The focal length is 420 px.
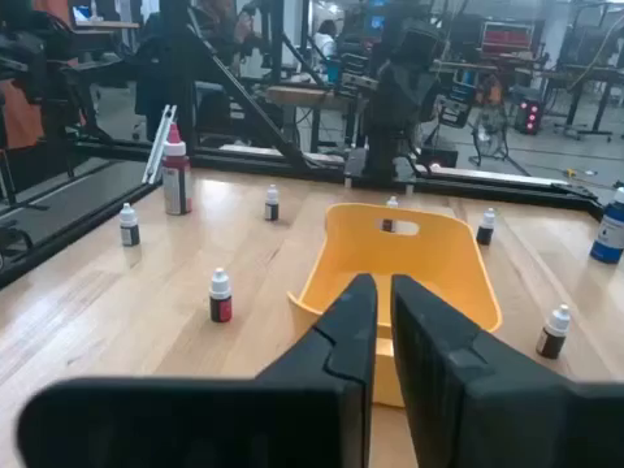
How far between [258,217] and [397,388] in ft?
1.190

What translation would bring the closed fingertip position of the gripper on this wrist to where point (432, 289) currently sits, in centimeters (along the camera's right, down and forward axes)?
(10.8, 3.9, 32.2)

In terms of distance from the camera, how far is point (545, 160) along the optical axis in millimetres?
4286

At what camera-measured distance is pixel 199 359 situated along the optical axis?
0.331 m

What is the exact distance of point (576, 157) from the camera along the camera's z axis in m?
4.268

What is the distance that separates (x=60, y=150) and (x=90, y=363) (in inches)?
24.76

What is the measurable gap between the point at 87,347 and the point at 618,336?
46.9 cm

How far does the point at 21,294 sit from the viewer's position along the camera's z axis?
398 millimetres

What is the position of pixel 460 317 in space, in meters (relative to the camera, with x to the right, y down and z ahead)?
(0.028, 0.016, 0.079)

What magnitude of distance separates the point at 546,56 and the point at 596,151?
1.128 m

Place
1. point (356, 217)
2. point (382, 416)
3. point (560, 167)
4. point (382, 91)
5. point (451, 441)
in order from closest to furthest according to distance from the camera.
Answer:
point (451, 441) < point (382, 416) < point (356, 217) < point (382, 91) < point (560, 167)

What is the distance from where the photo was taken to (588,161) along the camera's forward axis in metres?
4.215

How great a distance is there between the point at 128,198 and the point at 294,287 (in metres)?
0.324

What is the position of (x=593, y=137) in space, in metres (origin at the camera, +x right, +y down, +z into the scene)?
(2.997, -1.030, 4.300)

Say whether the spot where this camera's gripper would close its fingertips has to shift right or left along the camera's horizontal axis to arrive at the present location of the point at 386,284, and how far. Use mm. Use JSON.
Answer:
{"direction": "right", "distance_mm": 61}

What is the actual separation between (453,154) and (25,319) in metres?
2.792

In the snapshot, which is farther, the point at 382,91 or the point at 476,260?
the point at 382,91

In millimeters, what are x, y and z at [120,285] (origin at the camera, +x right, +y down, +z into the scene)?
(-185, 50, 420)

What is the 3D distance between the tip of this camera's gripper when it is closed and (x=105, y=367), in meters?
0.280

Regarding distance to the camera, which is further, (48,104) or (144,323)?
(48,104)

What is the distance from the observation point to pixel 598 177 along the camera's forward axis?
13.245ft

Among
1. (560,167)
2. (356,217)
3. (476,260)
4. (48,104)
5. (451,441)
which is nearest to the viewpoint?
(451,441)

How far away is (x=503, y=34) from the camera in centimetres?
410.0

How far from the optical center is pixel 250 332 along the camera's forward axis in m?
0.365

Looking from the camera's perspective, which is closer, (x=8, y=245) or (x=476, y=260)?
(x=476, y=260)

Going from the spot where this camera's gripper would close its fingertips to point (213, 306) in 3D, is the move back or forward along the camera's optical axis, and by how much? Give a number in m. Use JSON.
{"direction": "forward", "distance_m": 0.263}

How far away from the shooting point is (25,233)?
0.462 metres
